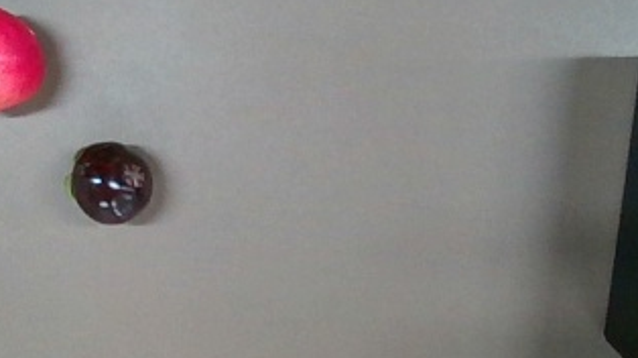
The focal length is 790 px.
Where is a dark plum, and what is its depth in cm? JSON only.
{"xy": [112, 175], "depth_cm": 56.5}
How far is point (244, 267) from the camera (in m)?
0.62
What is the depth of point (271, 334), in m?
0.63
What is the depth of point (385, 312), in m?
0.62
